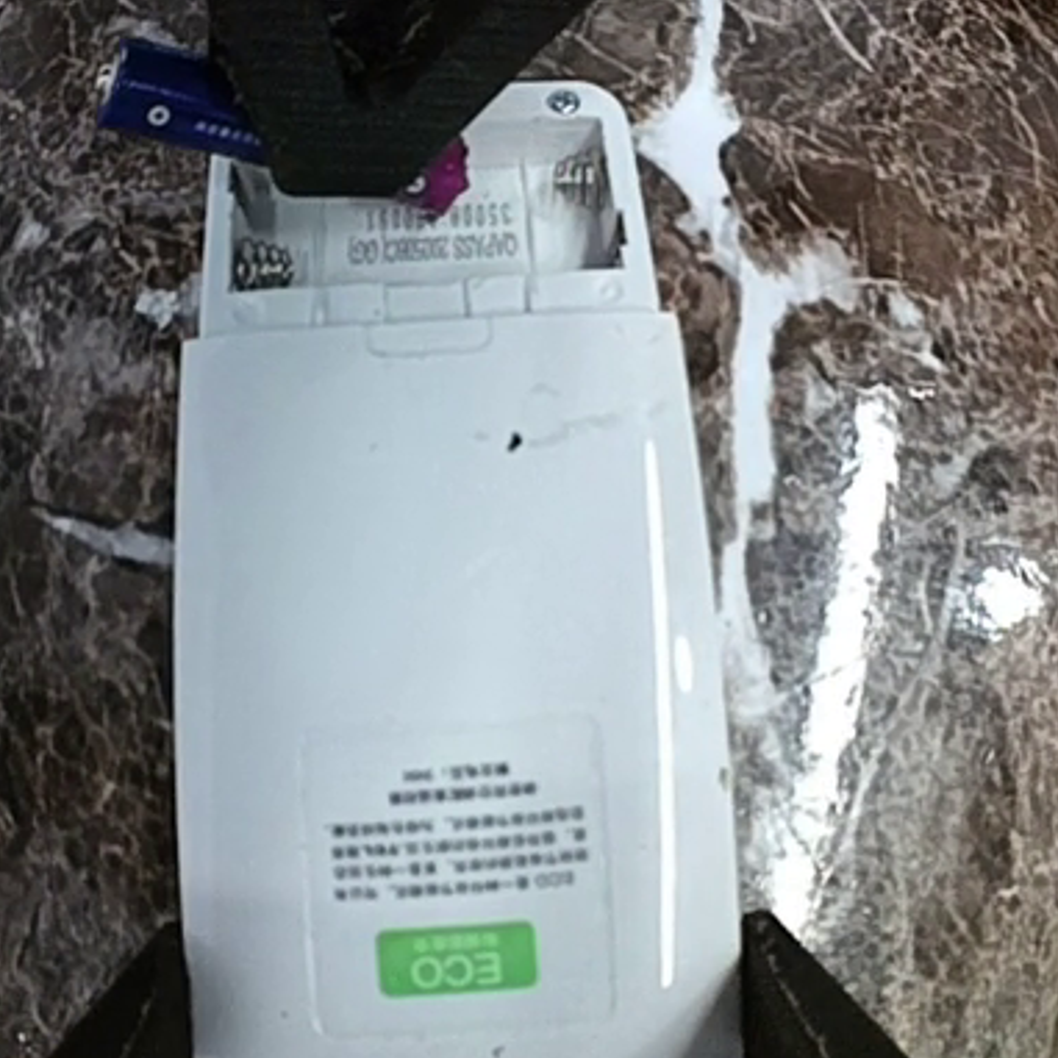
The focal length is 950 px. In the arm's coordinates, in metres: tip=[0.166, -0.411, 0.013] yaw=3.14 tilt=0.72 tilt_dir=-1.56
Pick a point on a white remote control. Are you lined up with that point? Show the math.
White remote control: at (448, 712)
Spot straight below the gripper: (474, 969)
Gap right in the picture ~ -0.001 m
Gap up in the picture ~ 0.028 m
Picture right, in the arm's axes = (cos(yaw), sin(yaw)) = (cos(3.14), sin(3.14)) = (-1.000, 0.002)
Picture up, in the arm's axes = (-sin(yaw), cos(yaw)) = (-0.002, -1.000)
Move = gap right * picture right + gap up * picture up = -0.001 * (-1.000, 0.002) + 0.028 * (-0.002, -1.000) = (0.001, -0.028) m
Goal = tip + move = (0.166, -0.411) + (0.001, -0.028) = (0.167, -0.439) m
Distance to move = sqrt(0.001**2 + (-0.028)**2) = 0.028 m
Lined up (within 0.02 m)? 0.028 >= 0.02, so no
